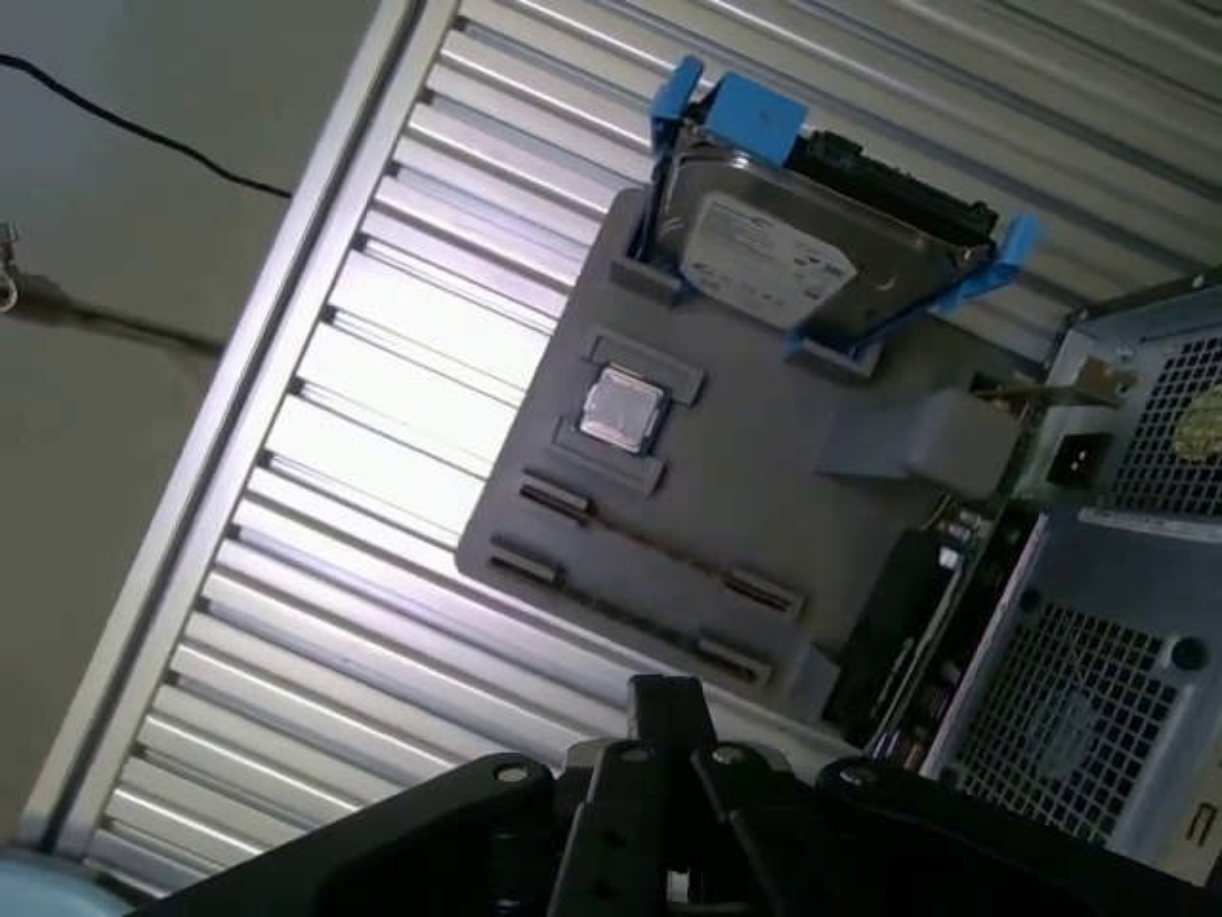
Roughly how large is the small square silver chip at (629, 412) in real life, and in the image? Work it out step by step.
True size ≈ 3.5 cm
Edge pixels: (587, 394), (655, 423)
Size in the image = √((655 − 587)² + (423 − 394)²) = 74 px
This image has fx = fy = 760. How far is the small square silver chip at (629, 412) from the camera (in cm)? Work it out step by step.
Depth = focal length × true size / size in the image = 760 × 3.5 / 74 = 35.9 cm
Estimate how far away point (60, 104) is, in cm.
111.1
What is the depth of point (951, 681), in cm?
33.3
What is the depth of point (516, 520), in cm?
36.5
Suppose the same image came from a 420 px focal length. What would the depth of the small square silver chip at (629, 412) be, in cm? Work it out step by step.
Depth = focal length × true size / size in the image = 420 × 3.5 / 74 = 19.9 cm
